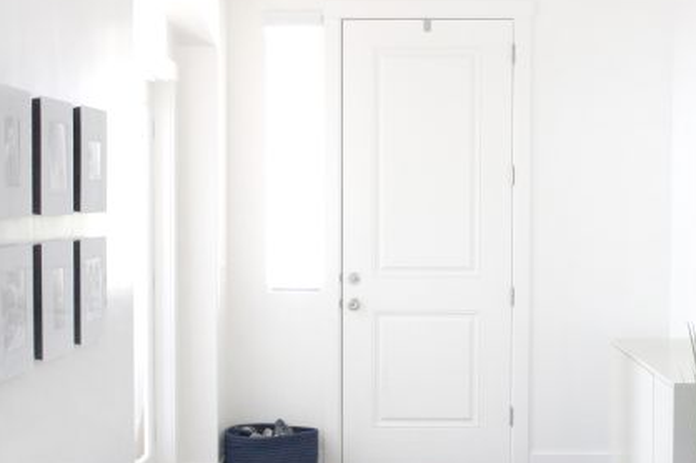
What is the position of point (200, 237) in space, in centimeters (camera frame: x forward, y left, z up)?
(516, 68, -3)

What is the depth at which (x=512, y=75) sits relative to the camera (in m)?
5.39

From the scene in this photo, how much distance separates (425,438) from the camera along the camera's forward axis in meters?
5.44

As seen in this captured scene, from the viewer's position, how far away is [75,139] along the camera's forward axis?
2.94 m

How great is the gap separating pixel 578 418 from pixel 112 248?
289 centimetres

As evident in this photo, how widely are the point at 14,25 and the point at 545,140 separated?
3360mm

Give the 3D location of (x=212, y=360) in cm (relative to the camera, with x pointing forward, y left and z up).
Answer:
(514, 63, -60)

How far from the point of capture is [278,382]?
215 inches

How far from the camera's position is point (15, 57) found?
252cm

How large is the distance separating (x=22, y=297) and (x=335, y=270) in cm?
300

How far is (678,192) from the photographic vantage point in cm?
526

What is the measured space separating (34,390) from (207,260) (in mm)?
2518

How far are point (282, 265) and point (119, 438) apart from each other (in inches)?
85.1

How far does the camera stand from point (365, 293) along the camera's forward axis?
546 cm

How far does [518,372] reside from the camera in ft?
17.8

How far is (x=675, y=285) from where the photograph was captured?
17.3 feet

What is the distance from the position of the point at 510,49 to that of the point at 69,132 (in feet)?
9.87

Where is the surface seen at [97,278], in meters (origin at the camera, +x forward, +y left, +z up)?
(3.11, 0.70, -0.13)
